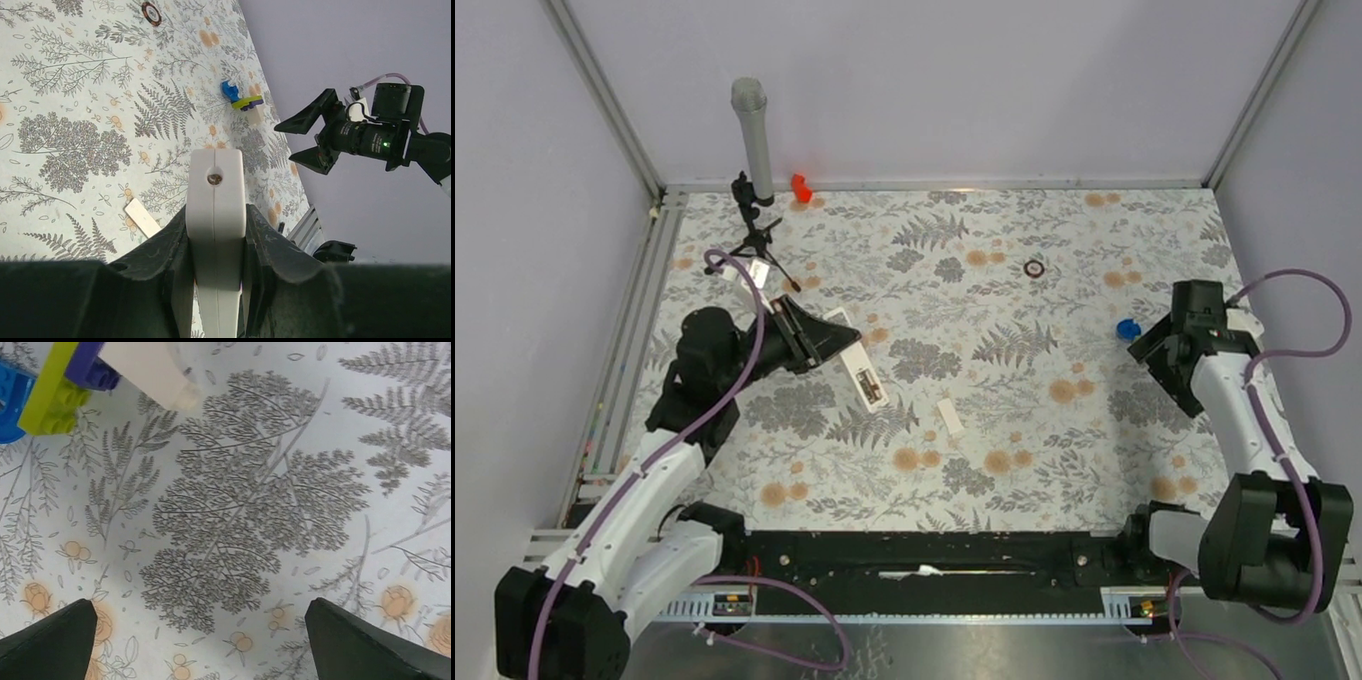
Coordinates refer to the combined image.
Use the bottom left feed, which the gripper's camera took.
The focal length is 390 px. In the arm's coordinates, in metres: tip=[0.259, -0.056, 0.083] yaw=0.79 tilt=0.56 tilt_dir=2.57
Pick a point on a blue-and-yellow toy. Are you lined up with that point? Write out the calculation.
Blue-and-yellow toy: pixel (33, 384)
Spot straight below the gripper: (220, 547)
Gap right in the image ~ -0.092 m
Gap up in the image ~ 0.087 m
Image right, in the arm's axes = (cos(yaw), sin(yaw)) = (cos(0.79), sin(0.79)) = (0.704, 0.710)
Image up, in the arm's axes = (-sin(yaw), cos(yaw)) = (-0.710, 0.704)
Move = gap right * image right + gap up * image up = -0.092 * (0.704, 0.710) + 0.087 * (-0.710, 0.704) = (-0.127, -0.004) m
Goal = tip + move = (0.259, -0.056) + (-0.127, -0.004) = (0.132, -0.060) m
Distance to move = sqrt((-0.127)**2 + (-0.004)**2) = 0.127 m
Lined up (within 0.02 m)? 0.127 >= 0.02, so no
